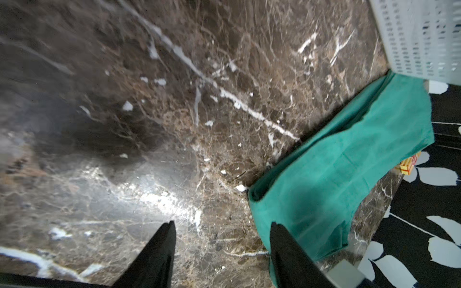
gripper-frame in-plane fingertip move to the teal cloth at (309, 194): Right: 5 inches and down: 4 inches
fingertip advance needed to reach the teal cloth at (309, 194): 5 inches
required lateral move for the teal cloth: Right
